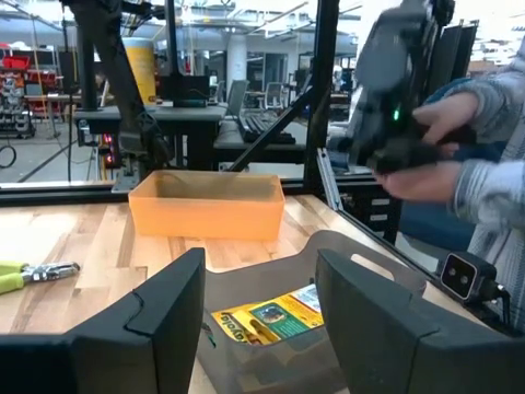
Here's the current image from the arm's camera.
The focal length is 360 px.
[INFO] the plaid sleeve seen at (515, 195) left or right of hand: right
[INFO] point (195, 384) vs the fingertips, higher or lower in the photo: lower
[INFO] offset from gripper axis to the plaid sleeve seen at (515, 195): right: 0.241 m, down: 0.046 m
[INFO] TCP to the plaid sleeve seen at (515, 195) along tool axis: 0.195 m
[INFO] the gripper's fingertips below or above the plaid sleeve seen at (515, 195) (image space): below
